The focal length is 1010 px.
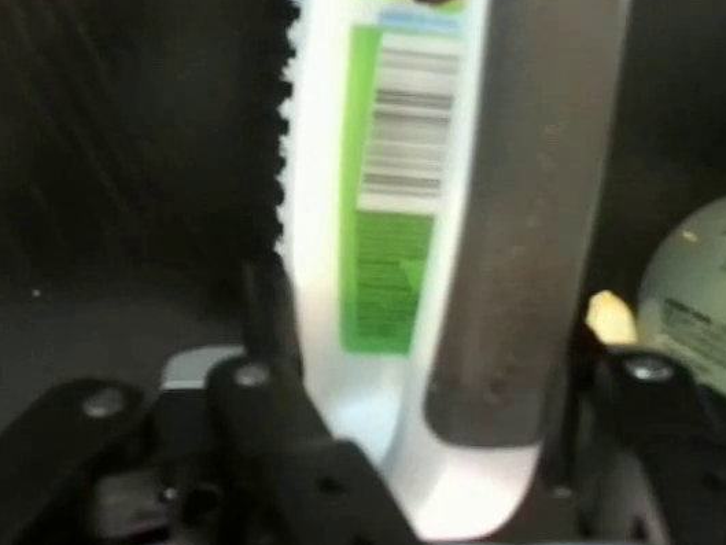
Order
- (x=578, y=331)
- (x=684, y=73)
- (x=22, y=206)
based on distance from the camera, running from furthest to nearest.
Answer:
(x=684, y=73) → (x=22, y=206) → (x=578, y=331)

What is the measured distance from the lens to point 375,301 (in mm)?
152

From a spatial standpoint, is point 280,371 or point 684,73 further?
point 684,73

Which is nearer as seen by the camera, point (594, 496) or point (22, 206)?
point (594, 496)

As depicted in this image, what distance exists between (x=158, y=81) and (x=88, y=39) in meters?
0.014

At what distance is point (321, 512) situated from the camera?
0.094 meters

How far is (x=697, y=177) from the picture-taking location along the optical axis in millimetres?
211

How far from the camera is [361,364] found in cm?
15.0

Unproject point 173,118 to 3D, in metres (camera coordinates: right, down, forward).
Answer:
(-0.033, -0.027, 0.172)

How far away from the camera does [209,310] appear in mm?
184

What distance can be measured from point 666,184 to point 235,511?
0.128 m

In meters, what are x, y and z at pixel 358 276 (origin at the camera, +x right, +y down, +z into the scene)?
(-0.001, 0.001, 0.151)

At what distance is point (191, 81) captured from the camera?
6.73 inches

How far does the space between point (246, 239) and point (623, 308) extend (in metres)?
0.079

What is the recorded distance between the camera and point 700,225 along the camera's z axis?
0.205m

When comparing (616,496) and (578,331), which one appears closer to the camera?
(616,496)

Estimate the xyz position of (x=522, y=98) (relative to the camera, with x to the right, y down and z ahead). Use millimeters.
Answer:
(17, -20, 115)

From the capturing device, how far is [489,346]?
0.124 meters

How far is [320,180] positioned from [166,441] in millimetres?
47

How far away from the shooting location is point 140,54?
0.547 feet

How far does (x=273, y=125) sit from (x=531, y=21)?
0.074m

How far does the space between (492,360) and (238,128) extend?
0.073 metres

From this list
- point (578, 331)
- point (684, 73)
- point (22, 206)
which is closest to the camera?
point (578, 331)
